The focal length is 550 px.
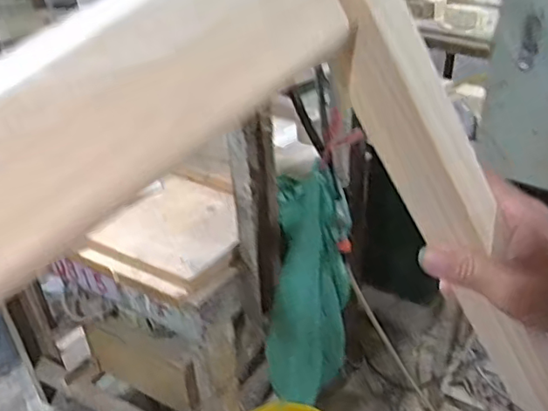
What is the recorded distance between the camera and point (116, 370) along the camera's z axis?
1795 millimetres

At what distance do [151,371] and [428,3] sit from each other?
210.4 cm

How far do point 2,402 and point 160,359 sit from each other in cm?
73.7

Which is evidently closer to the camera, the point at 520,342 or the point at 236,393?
the point at 520,342

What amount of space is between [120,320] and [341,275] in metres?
0.667

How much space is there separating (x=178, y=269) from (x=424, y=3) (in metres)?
2.092

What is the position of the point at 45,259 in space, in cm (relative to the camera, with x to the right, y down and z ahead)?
(-9.4, 2.3, 23.9)

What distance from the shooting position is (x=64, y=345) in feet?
6.274

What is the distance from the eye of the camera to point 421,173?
37.2cm

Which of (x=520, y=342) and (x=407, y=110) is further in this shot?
(x=520, y=342)

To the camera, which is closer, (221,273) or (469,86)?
(221,273)

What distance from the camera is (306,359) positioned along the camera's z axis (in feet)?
4.665

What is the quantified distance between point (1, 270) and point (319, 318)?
1188 millimetres

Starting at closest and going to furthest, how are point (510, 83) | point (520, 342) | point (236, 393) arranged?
point (520, 342) < point (510, 83) < point (236, 393)

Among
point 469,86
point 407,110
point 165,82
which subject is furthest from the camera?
point 469,86

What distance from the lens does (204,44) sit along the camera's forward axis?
276 millimetres

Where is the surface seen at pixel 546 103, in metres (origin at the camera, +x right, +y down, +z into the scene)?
(0.556, -0.208, 1.102)

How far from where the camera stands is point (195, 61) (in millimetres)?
273

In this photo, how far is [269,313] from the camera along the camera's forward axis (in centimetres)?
131.3

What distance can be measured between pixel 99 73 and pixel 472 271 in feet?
0.854

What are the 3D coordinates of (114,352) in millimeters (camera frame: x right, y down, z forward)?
(-493, 462, 1748)

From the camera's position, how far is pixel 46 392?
190.1cm

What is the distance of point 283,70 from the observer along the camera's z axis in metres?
0.297
